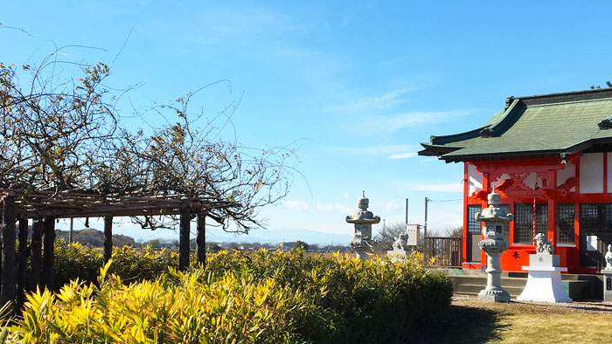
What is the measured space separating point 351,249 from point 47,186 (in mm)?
11944

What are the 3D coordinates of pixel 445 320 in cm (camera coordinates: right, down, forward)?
(267, 285, 1346)

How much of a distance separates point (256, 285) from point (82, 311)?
242cm

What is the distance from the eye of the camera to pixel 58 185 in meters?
8.52

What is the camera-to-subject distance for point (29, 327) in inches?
162

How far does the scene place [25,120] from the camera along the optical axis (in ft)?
27.1

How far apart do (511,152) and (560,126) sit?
285 centimetres

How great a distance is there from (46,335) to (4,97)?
4.82 m

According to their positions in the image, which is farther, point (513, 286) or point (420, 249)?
point (420, 249)

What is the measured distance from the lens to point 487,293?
16.8 m

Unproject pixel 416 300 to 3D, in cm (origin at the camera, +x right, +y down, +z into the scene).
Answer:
(187, 217, 1188)

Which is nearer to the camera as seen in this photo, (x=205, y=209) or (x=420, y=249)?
(x=205, y=209)

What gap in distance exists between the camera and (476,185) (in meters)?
22.6

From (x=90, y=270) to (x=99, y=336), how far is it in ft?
31.7

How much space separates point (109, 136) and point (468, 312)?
8586mm

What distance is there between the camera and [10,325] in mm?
4562

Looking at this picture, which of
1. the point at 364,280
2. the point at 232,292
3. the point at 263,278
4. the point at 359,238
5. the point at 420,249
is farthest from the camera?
the point at 420,249

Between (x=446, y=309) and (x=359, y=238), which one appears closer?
(x=446, y=309)

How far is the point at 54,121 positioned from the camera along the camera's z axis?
27.5 ft

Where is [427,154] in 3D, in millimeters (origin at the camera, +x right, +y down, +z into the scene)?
(4096, -594, 23647)

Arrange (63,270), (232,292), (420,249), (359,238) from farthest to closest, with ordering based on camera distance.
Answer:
(420,249), (359,238), (63,270), (232,292)

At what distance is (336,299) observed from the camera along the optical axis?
833 centimetres

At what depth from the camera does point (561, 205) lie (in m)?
21.0
